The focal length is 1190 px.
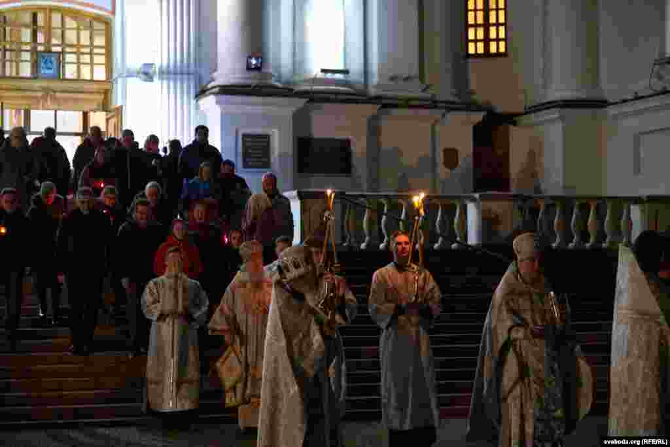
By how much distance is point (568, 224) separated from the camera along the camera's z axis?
21.4m

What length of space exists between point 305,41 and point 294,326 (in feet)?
54.4

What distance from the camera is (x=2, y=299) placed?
15.8 metres

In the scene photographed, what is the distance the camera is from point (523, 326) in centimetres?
962

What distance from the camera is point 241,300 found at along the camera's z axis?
12352mm

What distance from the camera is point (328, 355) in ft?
28.8

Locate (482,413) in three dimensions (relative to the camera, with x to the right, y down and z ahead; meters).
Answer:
(1.27, 1.63, 10.21)

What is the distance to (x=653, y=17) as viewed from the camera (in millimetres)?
24953

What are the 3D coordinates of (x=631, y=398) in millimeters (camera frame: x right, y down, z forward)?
(1907, 1129, 7660)

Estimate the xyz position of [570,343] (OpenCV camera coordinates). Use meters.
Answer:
(1.93, 0.98, 9.77)

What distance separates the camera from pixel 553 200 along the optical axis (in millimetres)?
20250

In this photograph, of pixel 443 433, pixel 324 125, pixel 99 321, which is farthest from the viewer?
pixel 324 125

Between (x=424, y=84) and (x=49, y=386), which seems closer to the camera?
(x=49, y=386)

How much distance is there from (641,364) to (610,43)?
18.8m

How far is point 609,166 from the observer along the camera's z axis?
2495 cm

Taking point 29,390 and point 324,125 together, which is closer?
point 29,390

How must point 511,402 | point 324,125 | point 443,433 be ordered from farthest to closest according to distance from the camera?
1. point 324,125
2. point 443,433
3. point 511,402

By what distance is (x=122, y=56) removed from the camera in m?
24.3

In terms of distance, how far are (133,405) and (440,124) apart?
13067 millimetres

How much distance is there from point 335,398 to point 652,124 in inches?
651

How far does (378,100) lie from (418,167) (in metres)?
1.66

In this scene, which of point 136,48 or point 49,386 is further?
point 136,48

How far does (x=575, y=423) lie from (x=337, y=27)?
1585 cm
